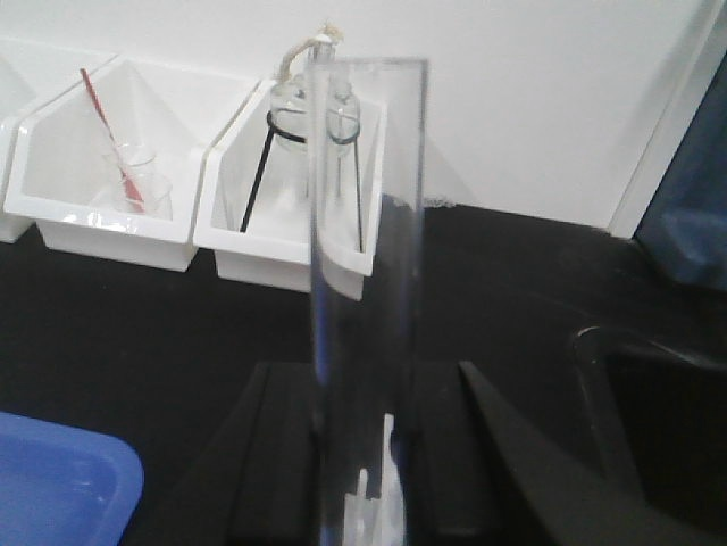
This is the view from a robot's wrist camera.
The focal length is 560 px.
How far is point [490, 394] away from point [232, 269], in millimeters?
430 mm
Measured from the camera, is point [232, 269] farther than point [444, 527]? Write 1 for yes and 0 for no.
1
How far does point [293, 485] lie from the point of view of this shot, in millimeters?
78 mm
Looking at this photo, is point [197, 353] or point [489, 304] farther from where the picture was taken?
point [489, 304]
